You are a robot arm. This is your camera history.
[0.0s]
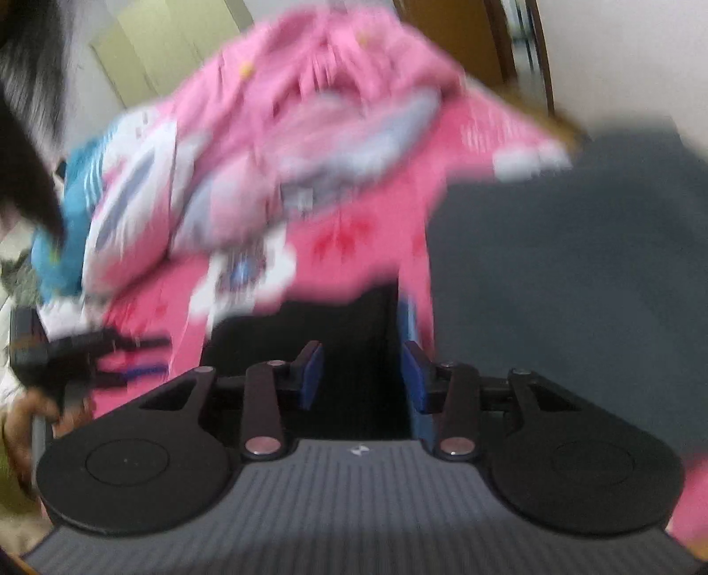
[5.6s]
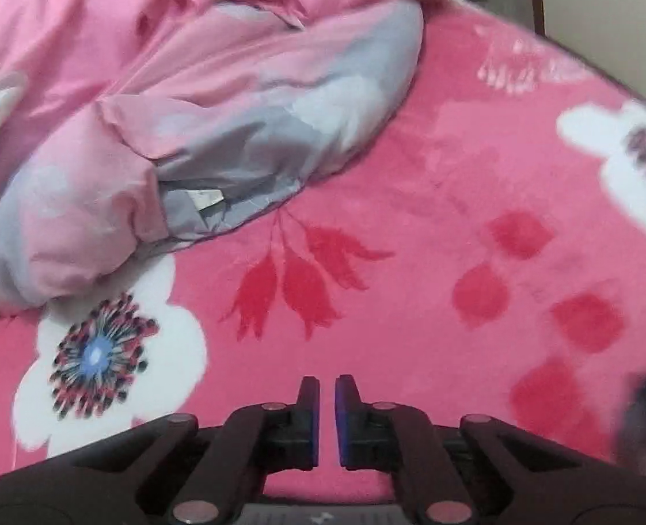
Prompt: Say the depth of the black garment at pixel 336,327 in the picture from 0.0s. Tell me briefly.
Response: Maybe 295 mm.

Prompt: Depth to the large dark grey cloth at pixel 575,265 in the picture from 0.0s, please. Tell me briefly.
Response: Roughly 146 mm.

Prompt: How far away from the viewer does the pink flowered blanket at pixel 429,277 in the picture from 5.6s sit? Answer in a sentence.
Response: Its depth is about 297 mm.

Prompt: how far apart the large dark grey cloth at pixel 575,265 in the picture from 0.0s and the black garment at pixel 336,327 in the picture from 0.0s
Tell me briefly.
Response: Just about 207 mm.

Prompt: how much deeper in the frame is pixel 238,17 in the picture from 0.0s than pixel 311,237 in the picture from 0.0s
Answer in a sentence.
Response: Pixel 238,17 in the picture from 0.0s is 1053 mm farther back.

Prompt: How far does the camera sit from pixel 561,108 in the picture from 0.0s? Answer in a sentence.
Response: It's about 1419 mm away.

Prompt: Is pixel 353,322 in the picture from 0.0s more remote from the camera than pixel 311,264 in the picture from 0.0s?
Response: No.

